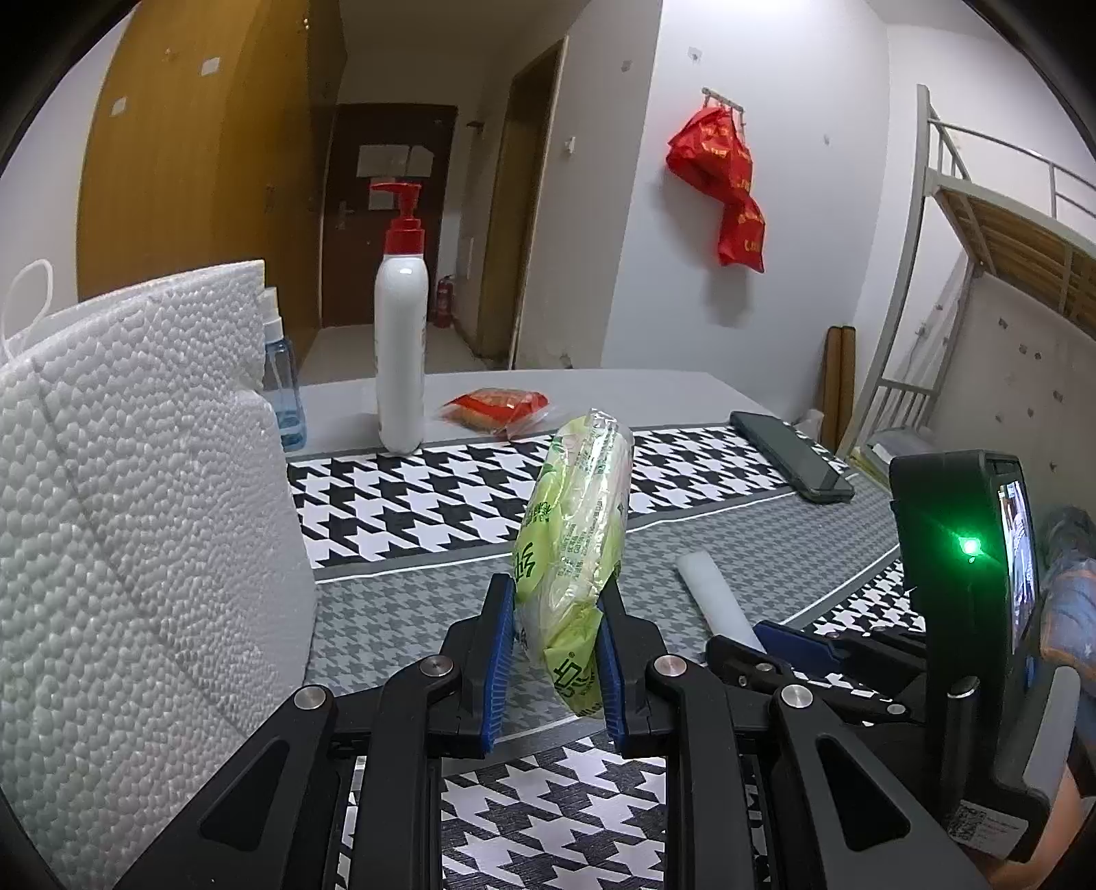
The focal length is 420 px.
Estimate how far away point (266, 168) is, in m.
1.08
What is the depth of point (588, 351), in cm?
148.2
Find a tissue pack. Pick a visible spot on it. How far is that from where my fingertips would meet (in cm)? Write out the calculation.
Where the fingertips would meet: pixel (550, 586), depth ≈ 13.1 cm
Tissue pack: pixel (573, 548), depth ≈ 11.2 cm
Ahead = object depth - fingertip depth = 11.2 - 13.1 = -1.9 cm
Right of the fingertips ≈ 0.6 cm
Down from the fingertips ≈ -1.5 cm
Straight-line distance = √(ahead² + right² + down²) = √((-1.9)² + 0.6² + (-1.5)²) = 2.5 cm
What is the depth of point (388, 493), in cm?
27.1
